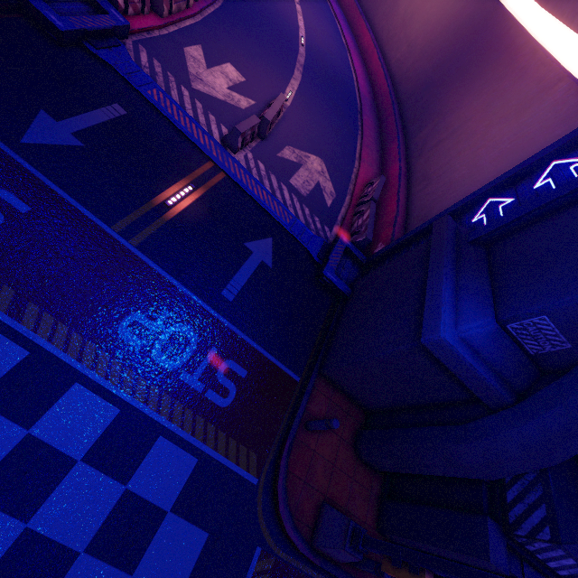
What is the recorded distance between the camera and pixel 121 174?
740 centimetres

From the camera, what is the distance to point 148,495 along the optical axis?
519 centimetres

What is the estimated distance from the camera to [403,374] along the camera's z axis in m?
6.78

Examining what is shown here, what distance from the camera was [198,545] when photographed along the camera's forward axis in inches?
209

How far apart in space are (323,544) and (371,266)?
8.46 metres

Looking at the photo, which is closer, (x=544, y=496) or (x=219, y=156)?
(x=544, y=496)

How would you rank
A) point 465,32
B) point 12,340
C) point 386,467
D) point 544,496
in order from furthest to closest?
point 465,32
point 386,467
point 544,496
point 12,340

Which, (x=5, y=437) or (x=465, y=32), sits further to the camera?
(x=465, y=32)

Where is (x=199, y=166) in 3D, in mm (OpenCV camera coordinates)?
(-2808, -3824, 9031)

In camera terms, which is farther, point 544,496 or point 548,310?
point 544,496

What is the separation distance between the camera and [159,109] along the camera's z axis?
8.92 metres

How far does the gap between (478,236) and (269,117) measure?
27.6 ft

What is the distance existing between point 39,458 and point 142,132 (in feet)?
26.6

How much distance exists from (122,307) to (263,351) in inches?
138

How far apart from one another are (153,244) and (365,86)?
865 inches

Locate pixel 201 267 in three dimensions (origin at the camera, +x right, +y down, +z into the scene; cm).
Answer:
(-231, -56, 766)

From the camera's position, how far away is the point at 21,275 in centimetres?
541

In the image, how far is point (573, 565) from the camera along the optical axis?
561 cm

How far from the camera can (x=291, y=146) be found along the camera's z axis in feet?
41.2

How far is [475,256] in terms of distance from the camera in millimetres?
6762

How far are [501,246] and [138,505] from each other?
355 inches

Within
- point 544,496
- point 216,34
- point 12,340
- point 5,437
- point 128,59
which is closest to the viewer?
point 5,437

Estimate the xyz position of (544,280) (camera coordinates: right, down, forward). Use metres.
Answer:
(4.56, -0.15, 5.17)
